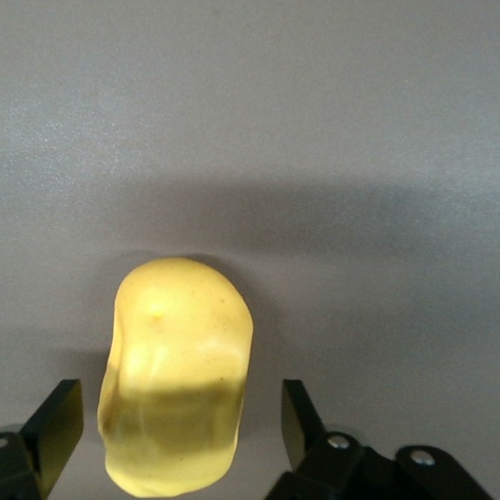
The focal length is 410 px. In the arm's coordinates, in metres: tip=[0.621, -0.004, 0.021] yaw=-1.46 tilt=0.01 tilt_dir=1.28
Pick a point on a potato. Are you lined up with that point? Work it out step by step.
Potato: at (175, 377)
Spot straight below the gripper: (182, 412)
Error right in the picture: about 0.001 m
Error up in the picture: about 0.023 m
Picture right, in the arm's axes = (cos(yaw), sin(yaw)) = (cos(-1.46), sin(-1.46)) = (0.111, -0.994)
Picture up, in the arm's axes = (-sin(yaw), cos(yaw)) = (0.994, 0.111)
Move = error right * picture right + error up * picture up = 0.001 * (0.111, -0.994) + 0.023 * (0.994, 0.111) = (0.023, 0.002) m
Target = tip + move = (0.621, -0.004) + (0.023, 0.002) = (0.644, -0.002) m
Distance to move = sqrt(0.023^2 + 0.002^2) = 0.023 m
Lined up (within 0.02 m)? 0.023 >= 0.02, so no
